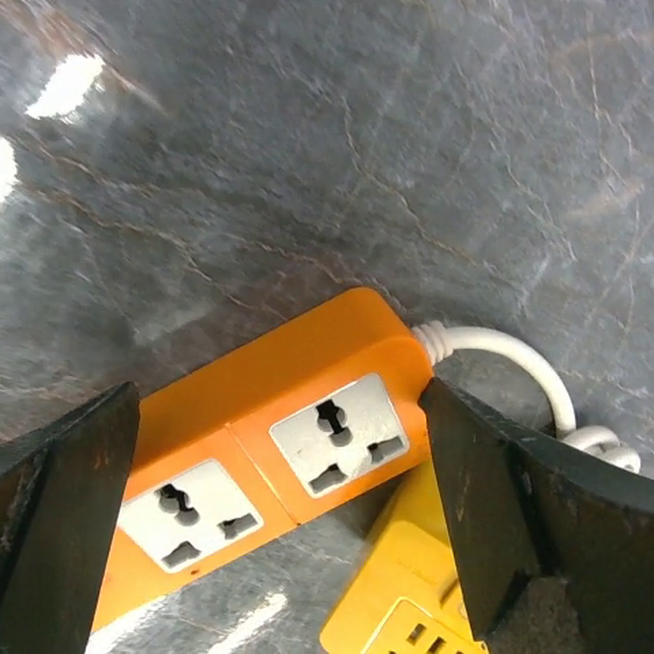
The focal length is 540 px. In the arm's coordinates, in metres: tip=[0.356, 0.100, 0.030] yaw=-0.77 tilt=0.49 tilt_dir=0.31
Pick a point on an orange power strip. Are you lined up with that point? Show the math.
Orange power strip: at (296, 423)
Spot straight below the gripper: (281, 395)
Offset right in the image ≈ 0.001 m
Offset up in the image ≈ -0.001 m
Image right, in the arm's axes = (cos(yaw), sin(yaw)) = (cos(-0.77), sin(-0.77)) = (0.718, -0.696)
Image up, in the arm's axes = (-sin(yaw), cos(yaw)) = (0.696, 0.718)
Move = offset right × image right + offset up × image up = 0.001 × (0.718, -0.696) + (-0.001) × (0.696, 0.718) = (0.000, -0.001) m
Target = tip + move = (0.356, 0.100) + (0.000, -0.001) = (0.356, 0.099) m
Length of the move = √(0.000² + (-0.001)²) = 0.001 m
Lined up (within 0.02 m)? 0.001 < 0.02, so yes
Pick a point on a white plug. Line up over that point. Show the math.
White plug: at (199, 511)
Spot straight below the gripper: (281, 395)
Offset right in the image ≈ -0.026 m
Offset up in the image ≈ -0.028 m
Image right, in the arm's axes = (cos(yaw), sin(yaw)) = (cos(-0.77), sin(-0.77)) = (0.718, -0.696)
Image up, in the arm's axes = (-sin(yaw), cos(yaw)) = (0.696, 0.718)
Move = offset right × image right + offset up × image up = -0.026 × (0.718, -0.696) + (-0.028) × (0.696, 0.718) = (-0.038, -0.002) m
Target = tip + move = (0.356, 0.100) + (-0.038, -0.002) = (0.318, 0.098) m
Length of the move = √((-0.038)² + (-0.002)²) = 0.038 m
Lined up to begin with (within 0.02 m)? 0.038 ≥ 0.02, so no
